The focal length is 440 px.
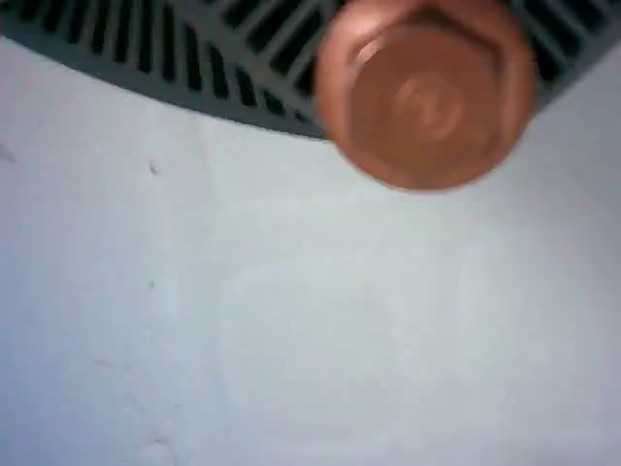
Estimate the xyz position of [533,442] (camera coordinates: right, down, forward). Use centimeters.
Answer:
(12.6, 11.8, 24.8)

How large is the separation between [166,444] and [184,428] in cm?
1.1

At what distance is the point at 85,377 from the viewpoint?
213mm

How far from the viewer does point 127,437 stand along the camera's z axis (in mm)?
213

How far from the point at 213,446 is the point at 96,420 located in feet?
0.189

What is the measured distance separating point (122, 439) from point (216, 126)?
162 mm

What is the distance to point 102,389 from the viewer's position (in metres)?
0.214

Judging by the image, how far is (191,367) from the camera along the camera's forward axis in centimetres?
22.2

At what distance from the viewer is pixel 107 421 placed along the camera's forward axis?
0.697 ft

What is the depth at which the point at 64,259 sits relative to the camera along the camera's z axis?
216mm

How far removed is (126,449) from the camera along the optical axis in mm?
211

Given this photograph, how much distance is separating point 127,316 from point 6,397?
0.215 ft

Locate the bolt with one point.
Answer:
(427,93)

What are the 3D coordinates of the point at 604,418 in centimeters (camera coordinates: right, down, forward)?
(17.4, 11.0, 25.8)

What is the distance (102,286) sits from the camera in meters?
0.218
